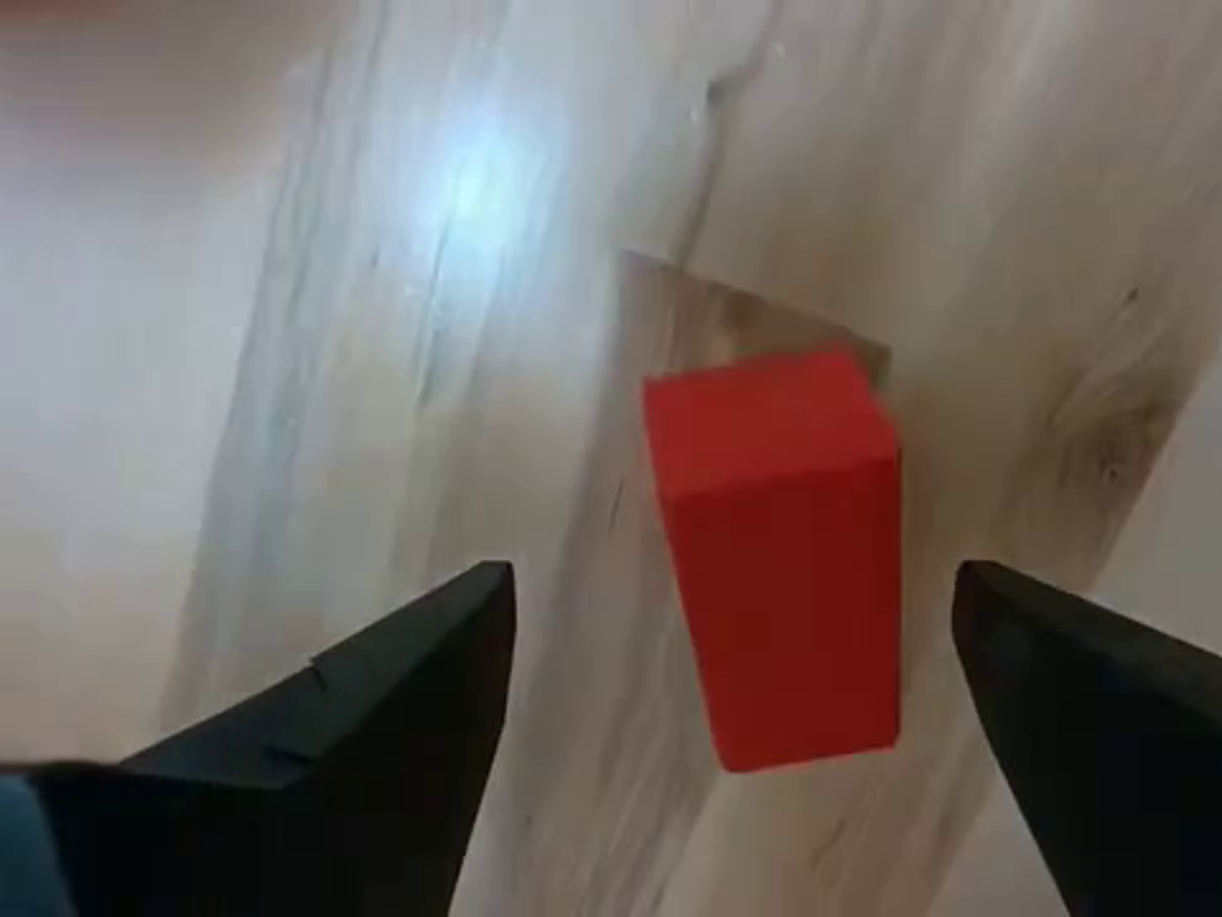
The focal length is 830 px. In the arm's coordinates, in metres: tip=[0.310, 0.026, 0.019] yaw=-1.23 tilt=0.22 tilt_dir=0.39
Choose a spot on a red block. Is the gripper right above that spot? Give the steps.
Red block: at (775, 561)
Going straight down, the gripper lands at: (732, 609)
Error right in the picture ~ 0.004 m
Error up in the picture ~ 0.009 m
Picture right, in the arm's axes = (cos(yaw), sin(yaw)) = (cos(-1.23), sin(-1.23)) = (0.334, -0.942)
Picture up, in the arm's axes = (-sin(yaw), cos(yaw)) = (0.942, 0.334)
Move = error right * picture right + error up * picture up = 0.004 * (0.334, -0.942) + 0.009 * (0.942, 0.334) = (0.010, -0.001) m
Target = tip + move = (0.310, 0.026) + (0.010, -0.001) = (0.320, 0.025) m
Distance to move = sqrt(0.010**2 + (-0.001)**2) = 0.010 m
Lined up (within 0.02 m)? 0.010 < 0.02, so yes
